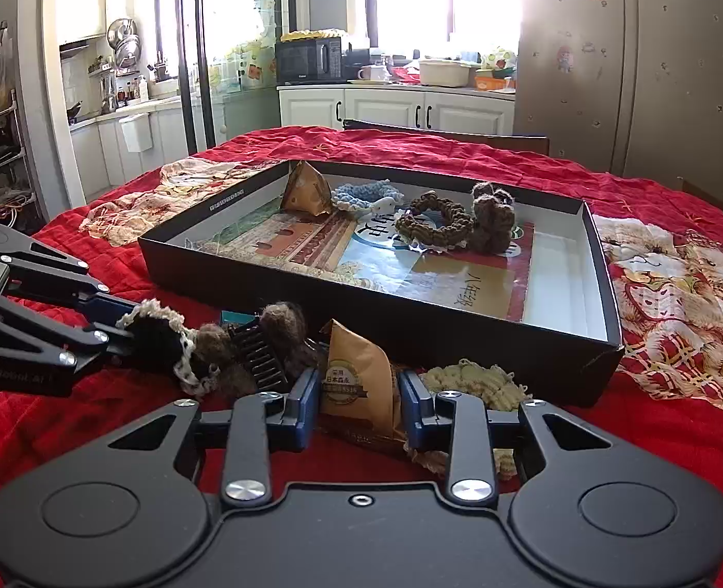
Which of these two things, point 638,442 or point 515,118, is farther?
point 515,118

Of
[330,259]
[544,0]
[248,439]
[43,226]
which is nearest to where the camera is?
[248,439]

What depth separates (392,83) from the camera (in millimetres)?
1753

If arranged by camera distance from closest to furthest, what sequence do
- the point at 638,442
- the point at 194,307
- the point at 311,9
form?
1. the point at 638,442
2. the point at 194,307
3. the point at 311,9

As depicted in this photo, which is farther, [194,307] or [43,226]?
[43,226]

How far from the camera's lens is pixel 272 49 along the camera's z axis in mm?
2017

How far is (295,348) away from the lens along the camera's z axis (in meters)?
0.18

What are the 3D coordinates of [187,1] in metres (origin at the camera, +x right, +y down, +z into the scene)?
(-0.868, -1.449, 1.358)

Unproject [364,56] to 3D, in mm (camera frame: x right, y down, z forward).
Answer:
(18, -1363, 1917)

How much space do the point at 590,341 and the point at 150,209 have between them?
0.47m

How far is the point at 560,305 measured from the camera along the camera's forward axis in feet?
0.77

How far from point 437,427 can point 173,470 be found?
0.219 ft

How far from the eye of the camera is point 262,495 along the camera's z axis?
0.06m

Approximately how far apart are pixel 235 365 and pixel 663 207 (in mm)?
546

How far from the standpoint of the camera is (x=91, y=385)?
0.18 m

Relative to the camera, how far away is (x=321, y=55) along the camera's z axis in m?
1.79

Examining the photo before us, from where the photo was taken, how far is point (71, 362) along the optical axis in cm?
12.3

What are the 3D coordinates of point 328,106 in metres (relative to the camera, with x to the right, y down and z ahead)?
(-0.182, -1.024, 1.932)

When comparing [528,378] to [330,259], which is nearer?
[528,378]

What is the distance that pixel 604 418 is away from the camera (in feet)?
0.53

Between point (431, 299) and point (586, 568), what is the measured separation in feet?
0.70

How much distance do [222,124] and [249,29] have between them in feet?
2.12

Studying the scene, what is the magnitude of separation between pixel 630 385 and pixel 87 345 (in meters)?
0.28
